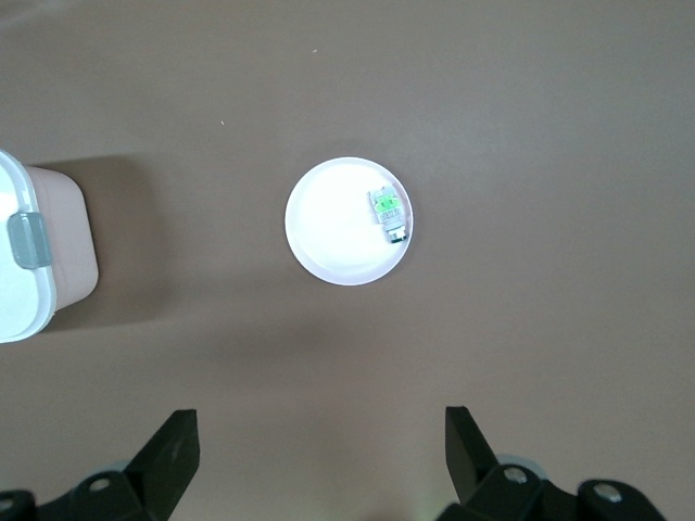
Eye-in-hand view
Question: What distance is there between the point at column 527, row 18 and the table at column 324, row 446, in mm?
Answer: 699mm.

Question: Could you work out the distance between the point at column 489, row 224 and the point at column 23, row 472, in mm?
Answer: 855mm.

Question: distance camera the table at column 324, row 446
In mm, please.
Answer: 669mm.

Question: how far apart the point at column 239, row 132 and the point at column 548, row 297
In mm, please.
Answer: 518mm.

Question: What's the depth to the point at column 83, row 53, in mm?
Answer: 604mm.

Question: Estimate how far the point at column 80, row 208 lies from the point at column 83, row 53 in the physical scene. In mm, please.
Answer: 225mm.

